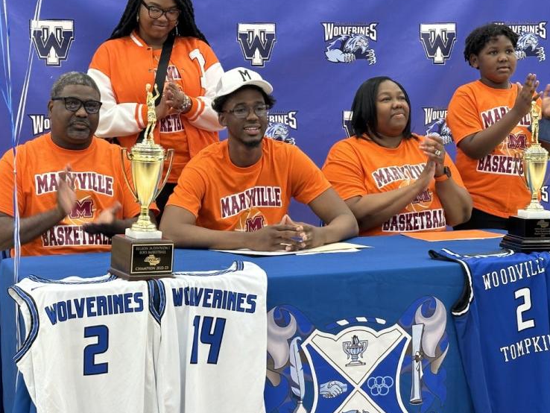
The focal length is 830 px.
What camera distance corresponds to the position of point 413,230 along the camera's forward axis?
3.44 metres

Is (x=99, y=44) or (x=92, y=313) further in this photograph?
(x=99, y=44)

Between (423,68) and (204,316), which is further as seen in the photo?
(423,68)

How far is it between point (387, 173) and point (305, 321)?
1.22m

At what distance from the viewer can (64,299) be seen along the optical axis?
2.04m

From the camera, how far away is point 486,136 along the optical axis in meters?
3.74

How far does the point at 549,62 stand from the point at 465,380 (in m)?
2.55

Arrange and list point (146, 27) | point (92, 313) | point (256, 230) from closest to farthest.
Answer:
point (92, 313)
point (256, 230)
point (146, 27)

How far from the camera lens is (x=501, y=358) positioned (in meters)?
2.53

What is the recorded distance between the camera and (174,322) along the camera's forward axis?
7.04 ft

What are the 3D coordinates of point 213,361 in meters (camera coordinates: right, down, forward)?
(-0.16, 0.41, 2.19)

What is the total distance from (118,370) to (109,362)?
0.03 m

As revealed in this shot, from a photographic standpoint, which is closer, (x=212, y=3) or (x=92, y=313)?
(x=92, y=313)

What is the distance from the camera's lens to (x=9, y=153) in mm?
2927

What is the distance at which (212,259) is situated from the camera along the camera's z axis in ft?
8.65

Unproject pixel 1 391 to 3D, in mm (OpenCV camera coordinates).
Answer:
(-802, 544, 2412)

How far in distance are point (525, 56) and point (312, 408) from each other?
2819mm

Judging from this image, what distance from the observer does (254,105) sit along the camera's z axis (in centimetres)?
308

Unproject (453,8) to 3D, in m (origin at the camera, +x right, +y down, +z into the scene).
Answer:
(0.94, -1.04, 4.35)

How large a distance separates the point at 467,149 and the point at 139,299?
218cm

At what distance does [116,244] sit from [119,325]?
260mm

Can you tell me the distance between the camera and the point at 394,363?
8.06ft

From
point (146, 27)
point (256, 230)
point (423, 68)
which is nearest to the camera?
point (256, 230)
